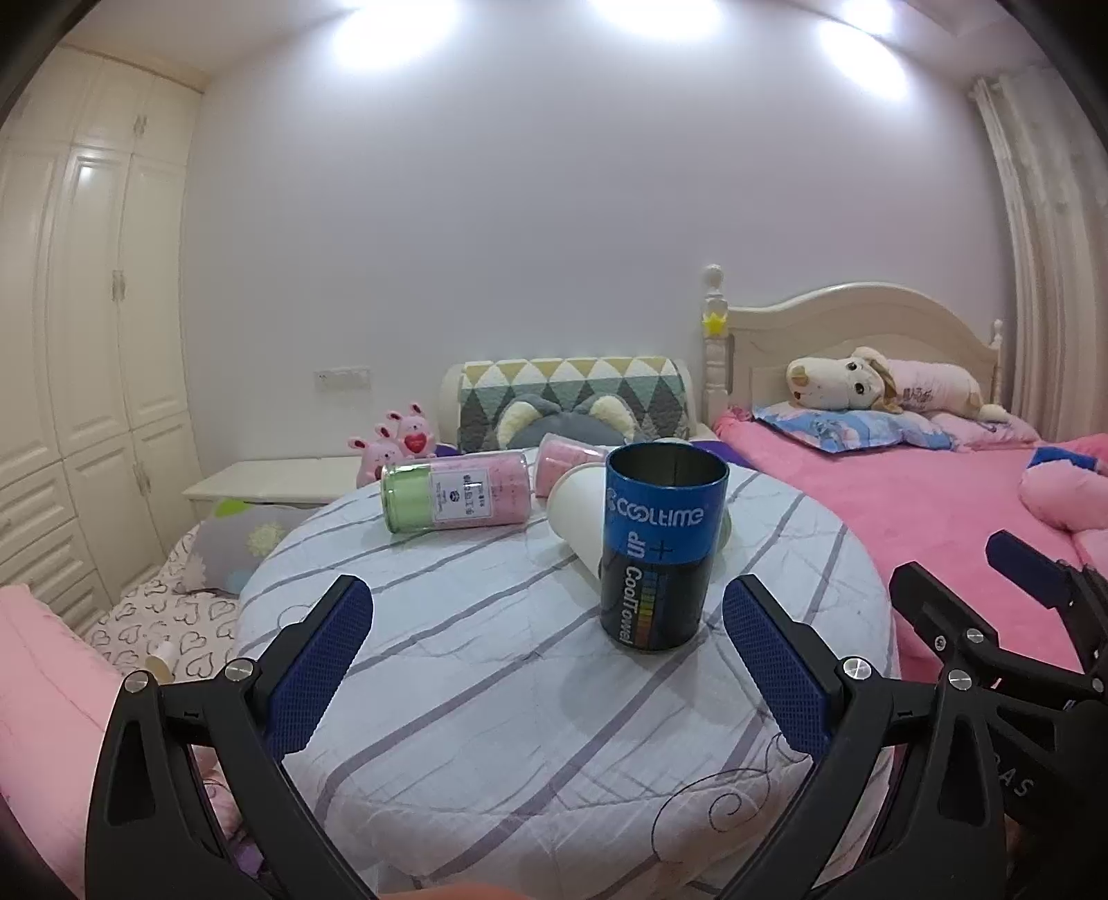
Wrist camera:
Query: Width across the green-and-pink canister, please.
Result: 6.4 centimetres.
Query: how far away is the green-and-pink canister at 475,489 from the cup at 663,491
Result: 21.2 centimetres.
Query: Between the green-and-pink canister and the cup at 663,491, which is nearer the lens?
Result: The cup.
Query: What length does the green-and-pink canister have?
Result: 13.2 centimetres.
